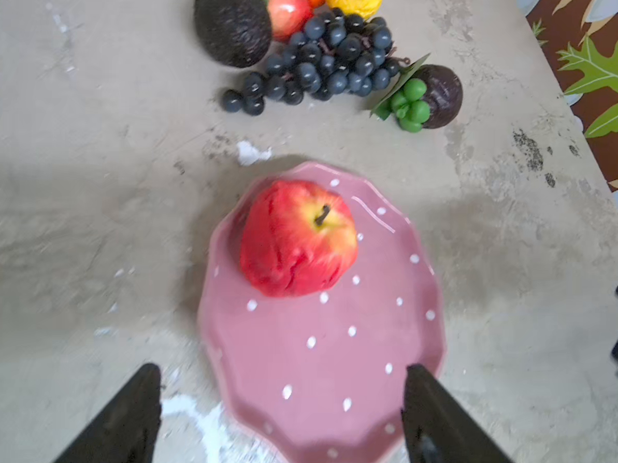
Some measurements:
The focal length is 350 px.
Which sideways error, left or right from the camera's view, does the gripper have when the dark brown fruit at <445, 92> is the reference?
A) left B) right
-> A
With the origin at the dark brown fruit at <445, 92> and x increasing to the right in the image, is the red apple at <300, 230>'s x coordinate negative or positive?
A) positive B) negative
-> B
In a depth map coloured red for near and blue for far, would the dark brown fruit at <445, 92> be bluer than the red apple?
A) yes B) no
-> A
